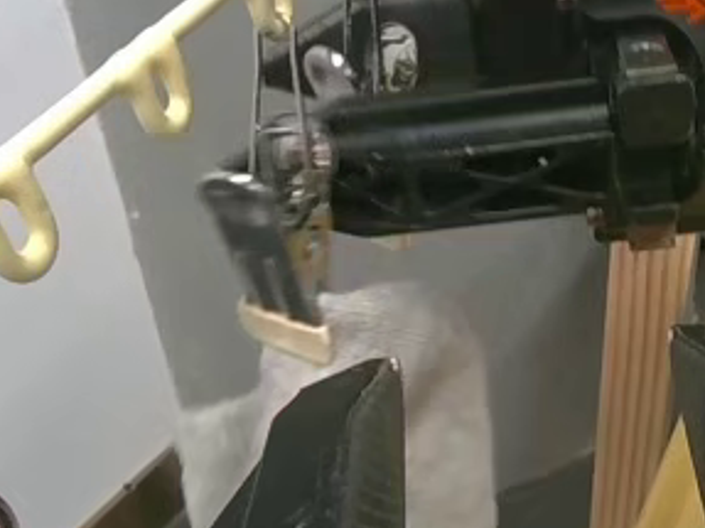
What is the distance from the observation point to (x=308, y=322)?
168 millimetres

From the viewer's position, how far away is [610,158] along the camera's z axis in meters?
0.16

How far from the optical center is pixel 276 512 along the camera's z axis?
7.5 centimetres

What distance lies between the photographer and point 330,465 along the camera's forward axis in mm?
80

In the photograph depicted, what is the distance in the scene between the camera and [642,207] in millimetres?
163

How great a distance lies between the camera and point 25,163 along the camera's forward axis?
136 millimetres

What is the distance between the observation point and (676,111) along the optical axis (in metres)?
0.15

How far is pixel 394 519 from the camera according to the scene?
90 mm
